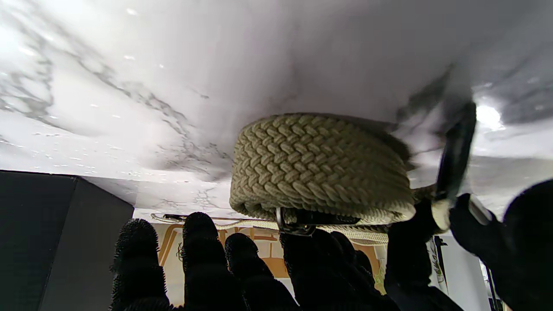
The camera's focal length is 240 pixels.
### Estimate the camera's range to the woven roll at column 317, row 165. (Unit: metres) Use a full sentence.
The woven roll at column 317, row 165 sits 0.070 metres from the camera.

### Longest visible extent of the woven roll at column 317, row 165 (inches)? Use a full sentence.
Judging from the image, the woven roll at column 317, row 165 is about 2.5 inches long.

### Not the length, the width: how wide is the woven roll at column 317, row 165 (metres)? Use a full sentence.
A gripper closing on the woven roll at column 317, row 165 needs an opening of about 0.030 metres.

